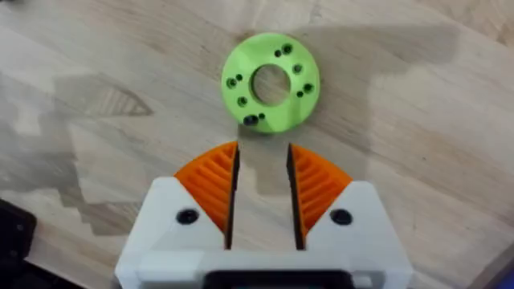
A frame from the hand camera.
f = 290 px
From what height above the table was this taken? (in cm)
28.8 centimetres.
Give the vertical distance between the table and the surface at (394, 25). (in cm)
0.0 centimetres.
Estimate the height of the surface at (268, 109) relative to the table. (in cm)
1.6 centimetres.
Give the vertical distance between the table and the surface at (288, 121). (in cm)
1.7 centimetres.
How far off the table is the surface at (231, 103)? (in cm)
1.8 centimetres.
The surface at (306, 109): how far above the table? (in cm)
1.7 centimetres.
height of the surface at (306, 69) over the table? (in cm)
1.9 centimetres.
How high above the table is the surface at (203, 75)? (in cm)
0.0 centimetres.
